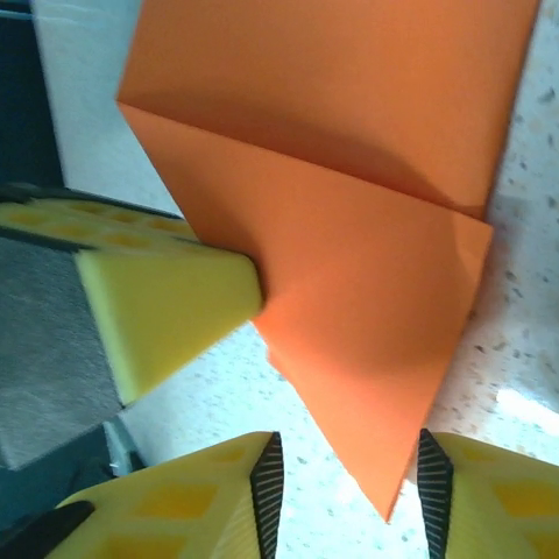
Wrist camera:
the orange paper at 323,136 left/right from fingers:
0.6 cm left.
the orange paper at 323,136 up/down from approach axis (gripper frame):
5.6 cm up.
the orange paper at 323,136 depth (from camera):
10.5 cm.
